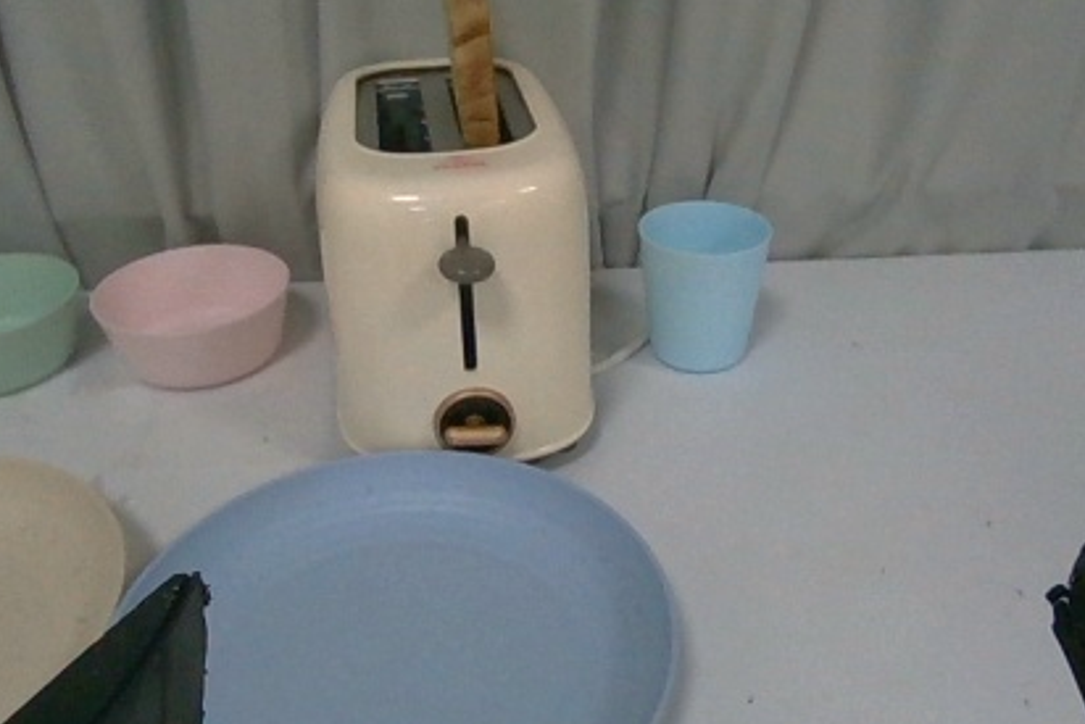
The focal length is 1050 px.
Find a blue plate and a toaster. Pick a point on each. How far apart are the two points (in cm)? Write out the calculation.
Blue plate: pixel (443, 646), depth ≈ 43.7 cm
Toaster: pixel (449, 240), depth ≈ 46.7 cm
Offset across the image ≈ 17.2 cm
Depth offset = 46.7 - 43.7 = 3.0 cm
Total distance = √(offset across the image² + depth offset²) = √(17.2² + 3.0²) = 17.5 cm
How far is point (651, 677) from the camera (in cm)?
40.7
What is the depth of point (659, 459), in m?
0.554
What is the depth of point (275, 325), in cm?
63.5
